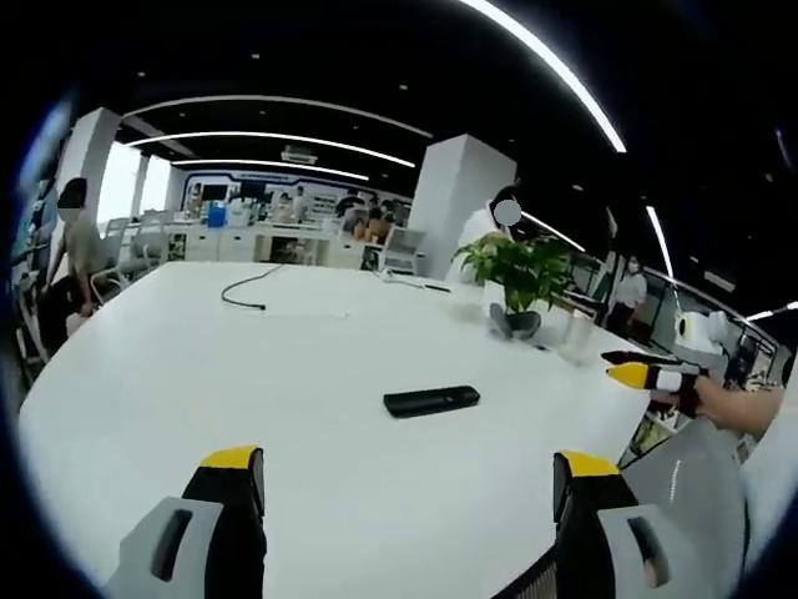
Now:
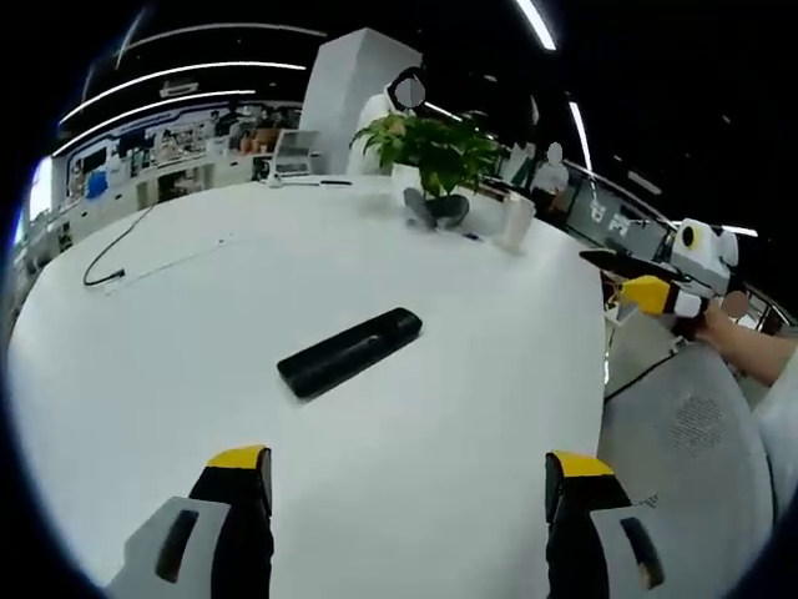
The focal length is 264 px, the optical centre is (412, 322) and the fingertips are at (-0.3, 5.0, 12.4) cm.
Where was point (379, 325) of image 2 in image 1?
[452, 392]
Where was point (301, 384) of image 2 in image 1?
[396, 410]
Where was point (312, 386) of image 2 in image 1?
[402, 412]
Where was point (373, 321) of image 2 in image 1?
[448, 389]
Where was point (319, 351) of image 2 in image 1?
[411, 395]
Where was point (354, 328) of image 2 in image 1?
[436, 390]
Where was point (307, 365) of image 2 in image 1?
[402, 400]
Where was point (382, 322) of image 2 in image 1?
[454, 391]
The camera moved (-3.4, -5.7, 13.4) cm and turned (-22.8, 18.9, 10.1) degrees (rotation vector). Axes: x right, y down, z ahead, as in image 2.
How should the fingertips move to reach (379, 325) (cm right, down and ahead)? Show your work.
Same point in image 1: (452, 392)
Lens distortion: too large to triangulate
Estimated depth ~ 26.0 cm
Right of the camera = (x - centre x) * depth / focal length = (379 - 412) * 26.0 / 264 = -3.2 cm
Down from the camera = (y - centre y) * depth / focal length = (325 - 322) * 26.0 / 264 = 0.3 cm
Offset = (right, down, depth) - fingertips = (-3.2, 0.3, 26.0) - (-0.3, 5.0, 12.4) = (-2.9, -4.7, 13.6) cm
If I closed now, would that point be between the fingertips? no
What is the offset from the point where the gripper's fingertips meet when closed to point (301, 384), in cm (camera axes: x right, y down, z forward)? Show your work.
Same point in image 1: (396, 410)
Lens distortion: small
Corrected for the turn = (396, 410) rotated by (22.8, -18.9, -10.1) degrees = (313, 313)
Parallax in y = 313 - 384 = -71 px
Pixels from centre = 313 - 322 = -9 px
Depth = (focal length * move down - pixels from centre * move ahead) / parallax = (264 * (-5.7) - (-9) * 13.4) / (-71) = (-1504.8 - (-120.6)) / (-71) = -1384.2 / (-71) = 19.5 cm
Right of the camera ~ -8.9 cm
Down from the camera ~ 5.0 cm
Offset = (right, down, depth) - fingertips = (-8.9, 5.0, 19.5) - (-0.3, 5.0, 12.4) = (-8.6, 0.0, 7.1) cm
If I closed now, would that point be between the fingertips? no
